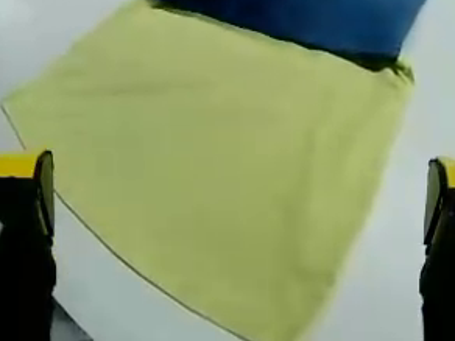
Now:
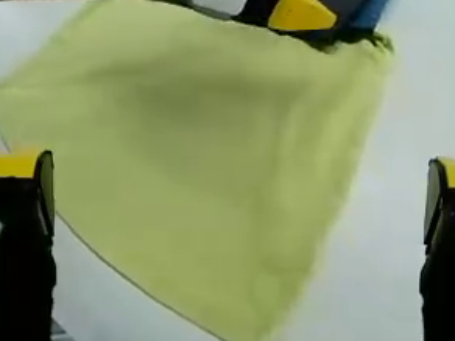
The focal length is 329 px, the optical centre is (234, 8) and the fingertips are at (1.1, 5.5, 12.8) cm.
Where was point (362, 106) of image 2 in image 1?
[384, 128]
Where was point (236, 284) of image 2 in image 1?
[263, 290]
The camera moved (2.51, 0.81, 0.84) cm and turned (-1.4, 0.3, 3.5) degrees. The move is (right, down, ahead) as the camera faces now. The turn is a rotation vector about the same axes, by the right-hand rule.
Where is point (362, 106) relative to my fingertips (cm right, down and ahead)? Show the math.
Match in image 1: (384, 128)
Lens distortion: too large to triangulate
Depth ≈ 20.9 cm
Right of the camera ≈ 8.8 cm
Down from the camera ≈ 6.8 cm
From the fingertips = (right, down, depth) - fingertips = (8.8, 6.8, 20.9) - (1.1, 5.5, 12.8) = (7.7, 1.3, 8.1) cm
Is that point where the fingertips would close? no
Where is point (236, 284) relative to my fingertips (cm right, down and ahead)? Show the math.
Match in image 1: (263, 290)
Lens distortion: too large to triangulate
Depth ≈ 13.2 cm
Right of the camera ≈ 0.1 cm
Down from the camera ≈ 15.0 cm
From the fingertips = (right, down, depth) - fingertips = (0.1, 15.0, 13.2) - (1.1, 5.5, 12.8) = (-1.0, 9.5, 0.4) cm
Is that point where the fingertips would close? no
